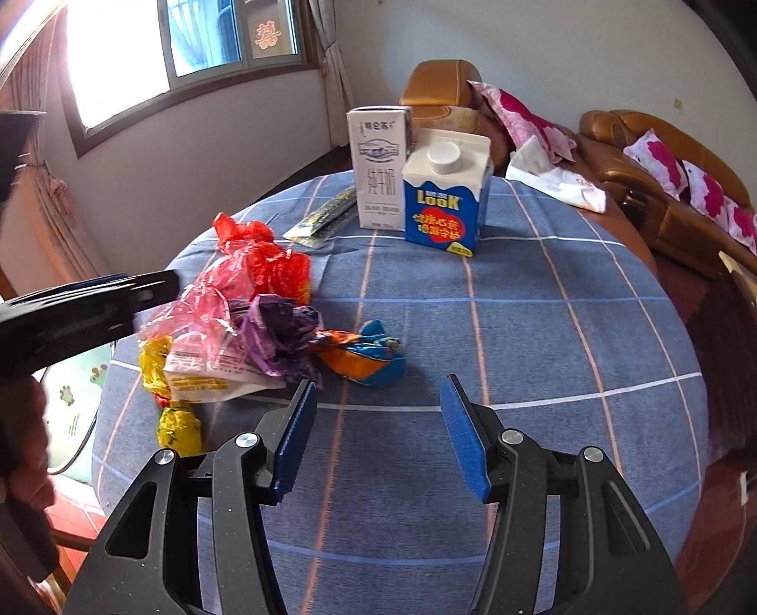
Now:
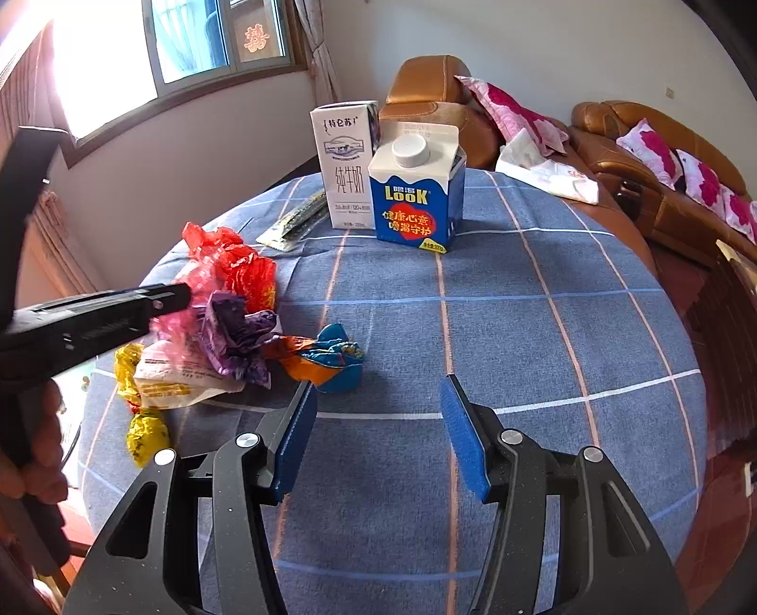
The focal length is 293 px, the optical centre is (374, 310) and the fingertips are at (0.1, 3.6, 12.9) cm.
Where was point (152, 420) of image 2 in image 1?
[184, 414]
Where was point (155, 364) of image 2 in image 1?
[187, 356]
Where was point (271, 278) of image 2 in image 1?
[307, 275]
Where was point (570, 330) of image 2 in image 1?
[587, 333]
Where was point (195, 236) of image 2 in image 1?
[225, 228]
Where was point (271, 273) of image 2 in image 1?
[307, 269]
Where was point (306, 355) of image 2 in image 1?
[352, 349]
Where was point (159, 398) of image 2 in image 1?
[191, 392]
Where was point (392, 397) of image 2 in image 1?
[431, 390]
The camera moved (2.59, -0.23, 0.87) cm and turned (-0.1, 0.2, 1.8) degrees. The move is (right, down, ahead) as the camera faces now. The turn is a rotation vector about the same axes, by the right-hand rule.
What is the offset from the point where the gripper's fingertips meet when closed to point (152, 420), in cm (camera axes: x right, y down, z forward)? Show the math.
Match in image 1: (184, 414)
Lens distortion: too large to triangulate
Depth by eye ≈ 13.9 cm
Right of the camera ≈ -14.5 cm
Down from the camera ≈ 7.2 cm
Offset = (right, down, depth) − fingertips = (-14.5, 7.2, 13.9) − (0.1, 3.6, 12.9) = (-14.6, 3.6, 1.0) cm
Between the fingers? no
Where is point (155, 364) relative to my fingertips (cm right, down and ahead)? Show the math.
Match in image 1: (187, 356)
Lens distortion: too large to triangulate
Depth by eye ≈ 15.5 cm
Right of the camera ≈ -14.9 cm
Down from the camera ≈ 3.7 cm
Offset = (right, down, depth) − fingertips = (-14.9, 3.7, 15.5) − (0.1, 3.6, 12.9) = (-15.0, 0.1, 2.6) cm
Between the fingers? no
